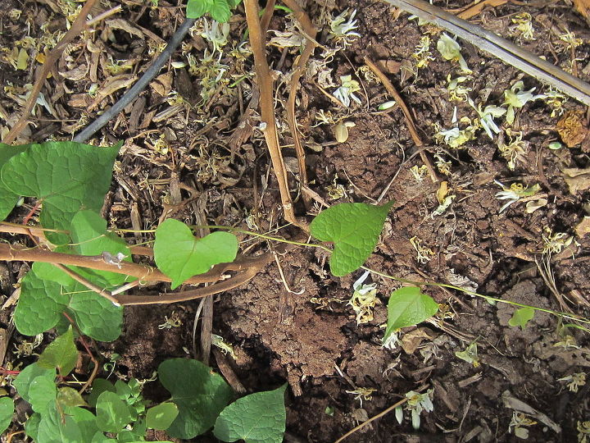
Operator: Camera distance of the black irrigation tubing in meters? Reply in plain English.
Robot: The camera is 0.406 m from the black irrigation tubing.
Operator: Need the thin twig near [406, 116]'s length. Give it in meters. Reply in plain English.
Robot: 0.081 m end to end.
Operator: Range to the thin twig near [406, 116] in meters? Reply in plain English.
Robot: Maybe 0.396 m.
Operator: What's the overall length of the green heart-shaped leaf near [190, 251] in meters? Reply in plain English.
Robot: It's about 0.037 m long.
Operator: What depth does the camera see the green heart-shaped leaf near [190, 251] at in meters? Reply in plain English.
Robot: About 0.310 m.
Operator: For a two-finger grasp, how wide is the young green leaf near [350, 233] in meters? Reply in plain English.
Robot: It measures about 0.032 m.
